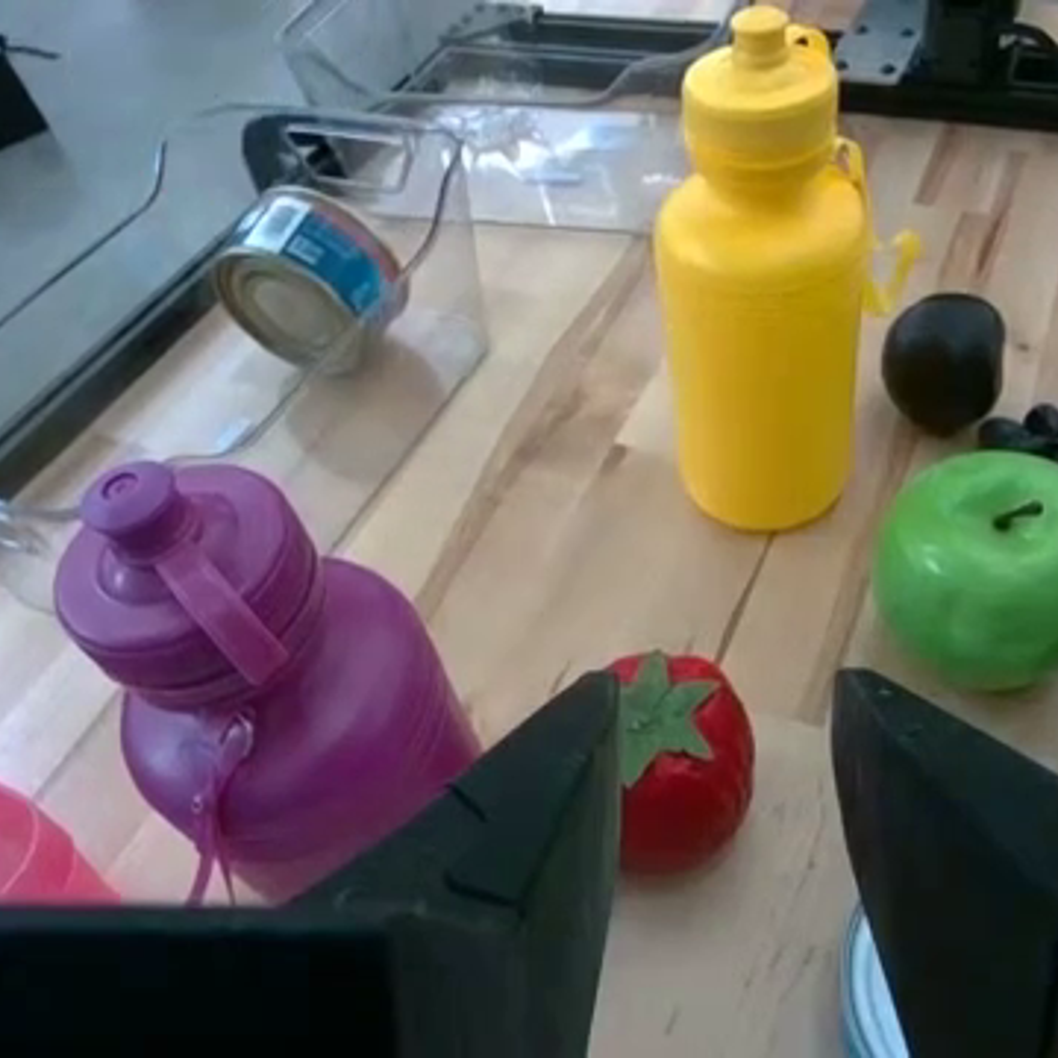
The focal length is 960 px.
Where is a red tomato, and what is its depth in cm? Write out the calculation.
Position in the image: (683, 756)
Opposite edges: (678, 652), (691, 869)
Span in pixels = √((691 - 678)² + (869 - 652)²) = 217 px
True span ≈ 6.5 cm
Depth = focal length × true span / span in pixels = 960 × 6.5 / 217 = 28.8 cm
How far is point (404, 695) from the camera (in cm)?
21.0
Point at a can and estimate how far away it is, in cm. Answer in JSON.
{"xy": [310, 277], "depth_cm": 43.4}
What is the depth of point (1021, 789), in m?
0.075
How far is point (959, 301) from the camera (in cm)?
40.8
